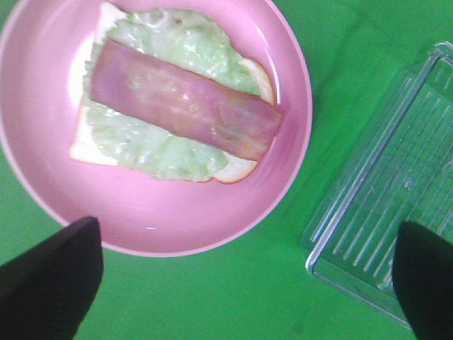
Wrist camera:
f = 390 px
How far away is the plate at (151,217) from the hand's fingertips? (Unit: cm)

About 18.9 centimetres.

